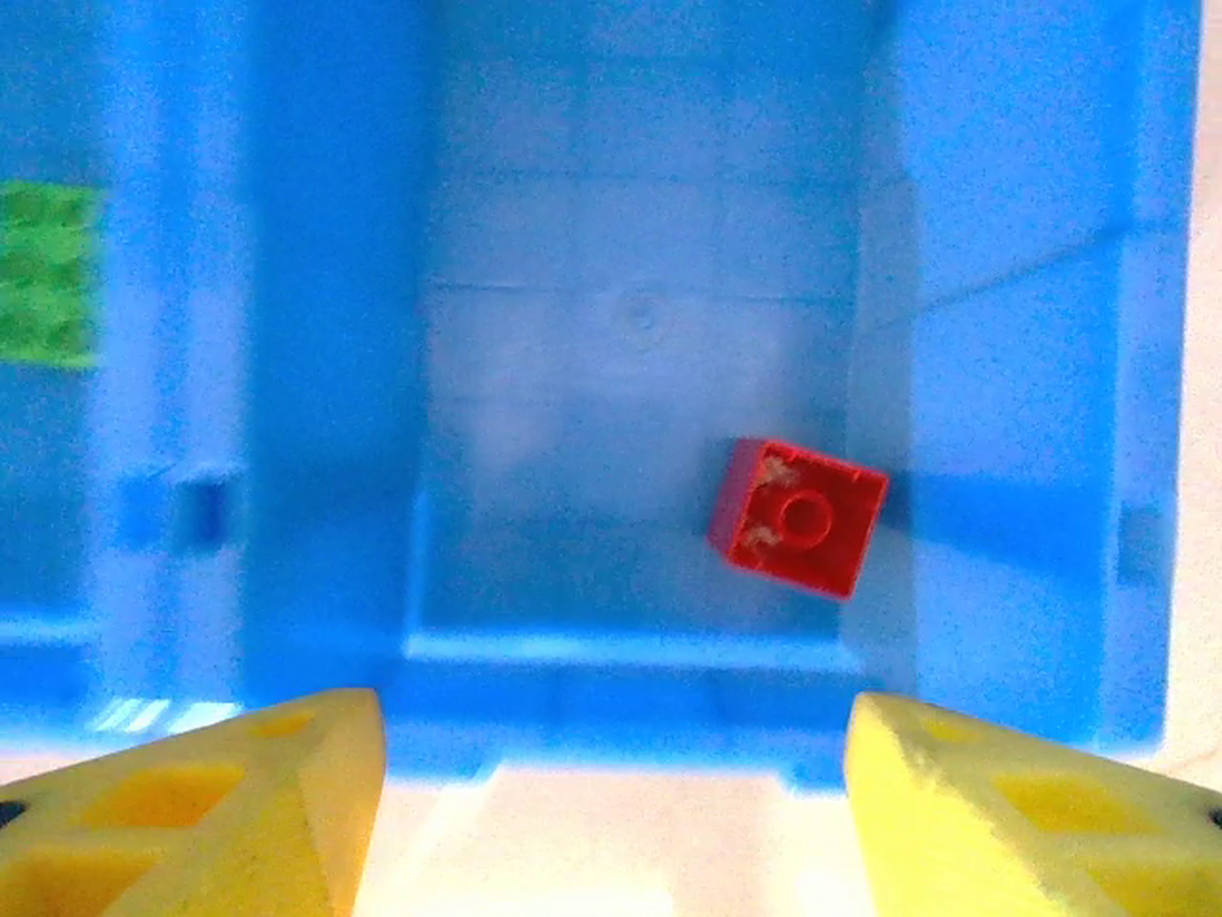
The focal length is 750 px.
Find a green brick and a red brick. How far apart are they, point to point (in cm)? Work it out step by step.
Green brick: pixel (46, 268), depth ≈ 19.7 cm
Red brick: pixel (799, 516), depth ≈ 18.4 cm
Difference across the image ≈ 20.6 cm
Depth difference = 19.7 - 18.4 = 1.3 cm
Distance = sqrt(difference across the image^2 + depth difference^2) = sqrt(20.6^2 + 1.3^2) = 20.6 cm
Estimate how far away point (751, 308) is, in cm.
22.0
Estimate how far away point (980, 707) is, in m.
0.15
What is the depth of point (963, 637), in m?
0.15
